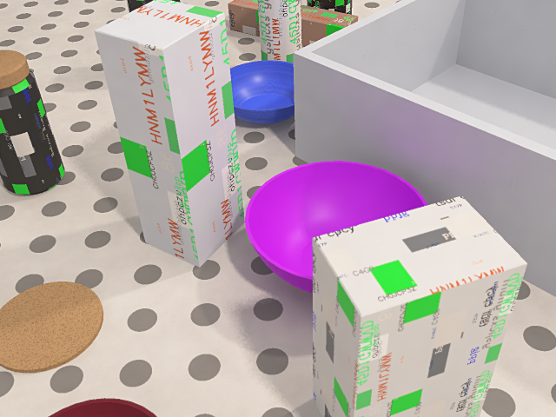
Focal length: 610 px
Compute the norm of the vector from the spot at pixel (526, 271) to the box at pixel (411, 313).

24.4 centimeters

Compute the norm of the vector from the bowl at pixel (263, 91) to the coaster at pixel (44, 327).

39.8 centimeters

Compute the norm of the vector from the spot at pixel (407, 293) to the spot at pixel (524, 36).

53.1 centimeters

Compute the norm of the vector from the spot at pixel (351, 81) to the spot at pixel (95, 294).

28.8 centimeters

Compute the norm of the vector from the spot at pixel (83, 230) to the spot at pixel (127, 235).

4.4 centimeters

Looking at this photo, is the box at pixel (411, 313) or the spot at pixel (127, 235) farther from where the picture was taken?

The spot at pixel (127, 235)

